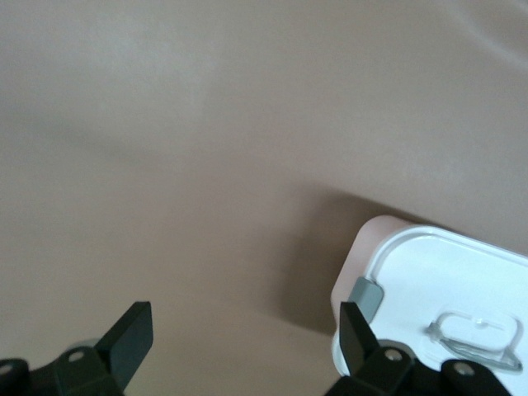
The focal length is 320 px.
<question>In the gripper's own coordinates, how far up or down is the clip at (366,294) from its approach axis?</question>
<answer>7.2 centimetres down</answer>
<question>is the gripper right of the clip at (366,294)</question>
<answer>Nope</answer>
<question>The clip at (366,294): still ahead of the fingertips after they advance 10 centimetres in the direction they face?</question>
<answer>Yep</answer>
